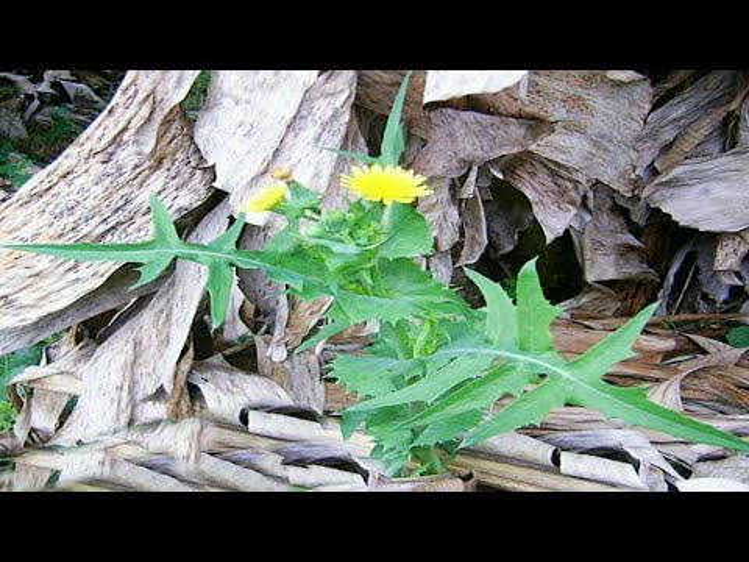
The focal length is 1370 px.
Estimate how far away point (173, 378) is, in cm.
50.9
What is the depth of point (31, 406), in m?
0.51
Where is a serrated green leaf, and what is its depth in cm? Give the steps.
Location: (431, 383)
Edges: (353, 411), (490, 359)
Span in pixels = √((490 - 353)² + (411 - 359)²) = 147 px
True span ≈ 4.0 cm
Distance = focal length · true span / span in pixels = 1370 · 4.0 / 147 = 37.3 cm
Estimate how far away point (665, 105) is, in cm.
53.9
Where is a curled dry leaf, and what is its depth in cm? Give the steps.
Location: (141, 352)
Edges: (72, 442), (228, 211)
Span in pixels = √((228 - 72)² + (442 - 211)²) = 279 px
True span ≈ 10.4 cm
Distance = focal length · true span / span in pixels = 1370 · 10.4 / 279 = 51.1 cm
